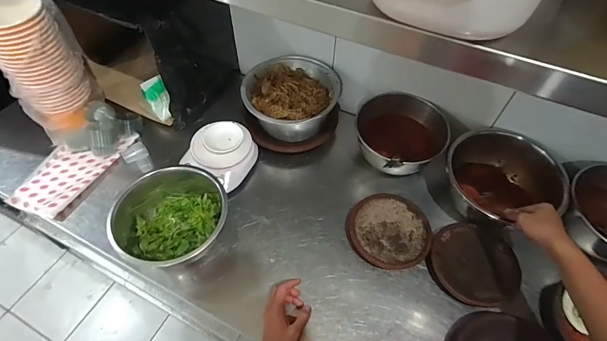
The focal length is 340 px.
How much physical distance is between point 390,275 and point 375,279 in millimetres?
32

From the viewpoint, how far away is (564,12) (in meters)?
0.526

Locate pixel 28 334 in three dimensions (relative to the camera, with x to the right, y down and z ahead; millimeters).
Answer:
(-1159, 691, 1431)

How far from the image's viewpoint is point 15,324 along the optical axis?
1453 millimetres

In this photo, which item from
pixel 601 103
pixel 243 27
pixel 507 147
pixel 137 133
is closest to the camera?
pixel 601 103

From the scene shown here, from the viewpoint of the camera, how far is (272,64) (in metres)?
0.851

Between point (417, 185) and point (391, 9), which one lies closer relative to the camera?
point (391, 9)

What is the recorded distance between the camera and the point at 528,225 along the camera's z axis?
21.97 inches

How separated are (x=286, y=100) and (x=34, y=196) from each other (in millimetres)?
606

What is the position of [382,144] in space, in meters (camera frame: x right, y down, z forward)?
(0.192, -0.063, 0.831)

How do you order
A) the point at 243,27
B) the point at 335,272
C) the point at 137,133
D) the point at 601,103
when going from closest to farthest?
the point at 601,103 < the point at 335,272 < the point at 137,133 < the point at 243,27

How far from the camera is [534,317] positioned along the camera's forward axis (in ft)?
2.094

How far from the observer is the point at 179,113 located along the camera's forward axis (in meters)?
0.834

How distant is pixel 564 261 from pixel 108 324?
5.306 feet

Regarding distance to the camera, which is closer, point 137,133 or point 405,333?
point 405,333

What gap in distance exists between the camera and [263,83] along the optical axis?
830 mm

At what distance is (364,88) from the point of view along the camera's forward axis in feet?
2.807

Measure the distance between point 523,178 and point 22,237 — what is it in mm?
2116

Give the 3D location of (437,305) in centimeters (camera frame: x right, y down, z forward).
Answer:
(25.6, 25.8, 64.8)

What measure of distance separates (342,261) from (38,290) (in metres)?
1.549

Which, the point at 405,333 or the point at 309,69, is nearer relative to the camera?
the point at 405,333

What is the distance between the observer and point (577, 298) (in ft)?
1.573

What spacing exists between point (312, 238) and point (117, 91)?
0.675 metres
